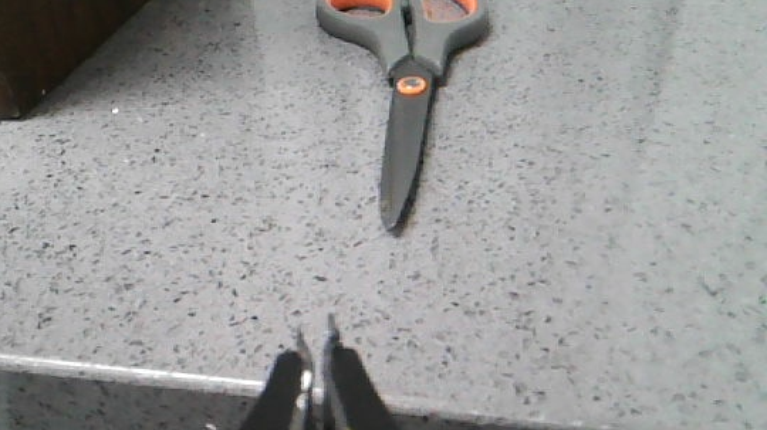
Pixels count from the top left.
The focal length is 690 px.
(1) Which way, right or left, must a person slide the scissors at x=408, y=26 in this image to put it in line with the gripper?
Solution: left
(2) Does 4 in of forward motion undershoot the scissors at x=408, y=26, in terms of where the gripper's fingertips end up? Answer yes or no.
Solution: yes
